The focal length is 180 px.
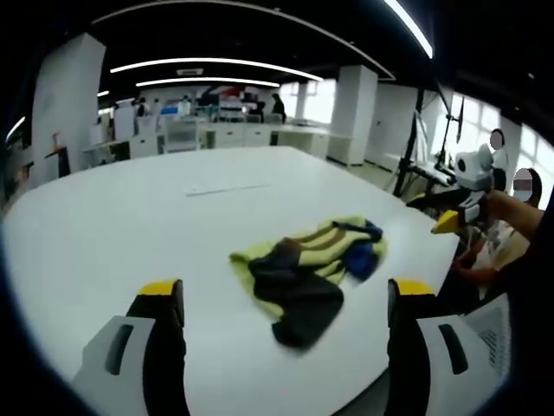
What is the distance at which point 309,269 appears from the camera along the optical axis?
0.918 ft

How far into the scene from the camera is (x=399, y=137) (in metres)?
3.63

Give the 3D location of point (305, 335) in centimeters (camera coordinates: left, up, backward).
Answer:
(-2.5, -15.6, -17.9)

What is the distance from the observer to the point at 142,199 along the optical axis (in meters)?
0.43

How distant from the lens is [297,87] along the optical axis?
5.35m

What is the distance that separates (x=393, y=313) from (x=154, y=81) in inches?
262.64

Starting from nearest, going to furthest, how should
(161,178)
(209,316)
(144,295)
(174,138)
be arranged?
(144,295) < (209,316) < (161,178) < (174,138)

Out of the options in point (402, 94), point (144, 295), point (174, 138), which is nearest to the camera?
point (144, 295)

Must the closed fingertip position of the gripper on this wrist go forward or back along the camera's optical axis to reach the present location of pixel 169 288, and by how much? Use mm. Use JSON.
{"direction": "back", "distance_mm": 49}

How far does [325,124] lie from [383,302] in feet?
16.99

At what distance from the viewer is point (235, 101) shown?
16.098ft

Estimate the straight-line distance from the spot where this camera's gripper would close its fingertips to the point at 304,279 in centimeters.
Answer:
15.0

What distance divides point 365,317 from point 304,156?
972 millimetres

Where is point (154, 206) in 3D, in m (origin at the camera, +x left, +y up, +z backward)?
(0.358, -0.004, -0.414)

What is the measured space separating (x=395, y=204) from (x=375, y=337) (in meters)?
0.54

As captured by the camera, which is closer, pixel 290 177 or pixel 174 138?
pixel 290 177

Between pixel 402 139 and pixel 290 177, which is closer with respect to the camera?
pixel 290 177

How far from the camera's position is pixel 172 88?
4341 mm

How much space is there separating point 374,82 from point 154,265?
199.08 inches

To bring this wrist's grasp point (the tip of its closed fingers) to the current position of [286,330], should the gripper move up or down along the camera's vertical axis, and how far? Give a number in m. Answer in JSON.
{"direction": "down", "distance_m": 0.102}

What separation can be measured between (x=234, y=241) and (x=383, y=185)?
3488mm

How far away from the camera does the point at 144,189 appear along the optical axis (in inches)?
19.36

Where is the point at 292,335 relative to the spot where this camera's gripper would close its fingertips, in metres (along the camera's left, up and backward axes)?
(-0.012, -0.105, -0.055)

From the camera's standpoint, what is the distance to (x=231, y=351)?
0.16 meters

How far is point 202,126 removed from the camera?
203.1cm

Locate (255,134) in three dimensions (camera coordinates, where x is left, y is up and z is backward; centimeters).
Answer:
(41.0, 100.2, -246.6)

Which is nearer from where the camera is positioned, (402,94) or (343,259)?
(343,259)
